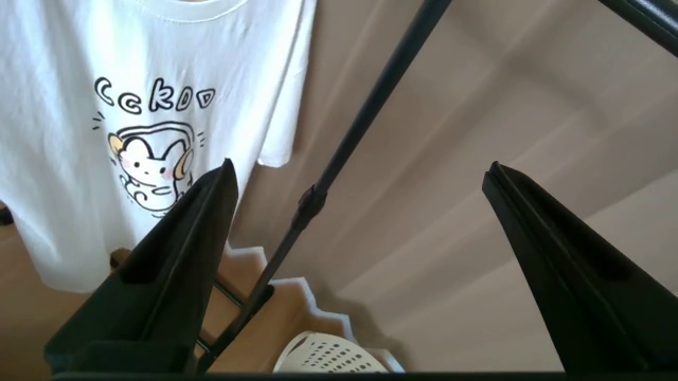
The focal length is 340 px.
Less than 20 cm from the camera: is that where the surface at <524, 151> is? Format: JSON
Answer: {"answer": false}
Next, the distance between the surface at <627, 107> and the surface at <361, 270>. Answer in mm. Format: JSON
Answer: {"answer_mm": 727}
